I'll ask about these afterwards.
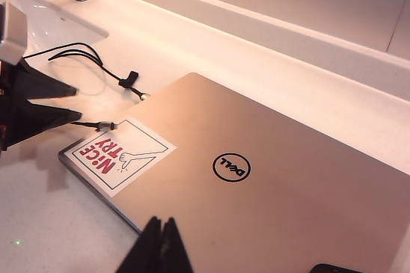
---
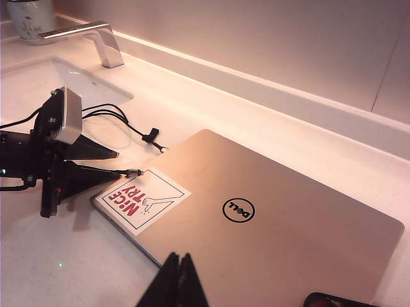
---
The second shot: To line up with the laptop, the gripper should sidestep right.
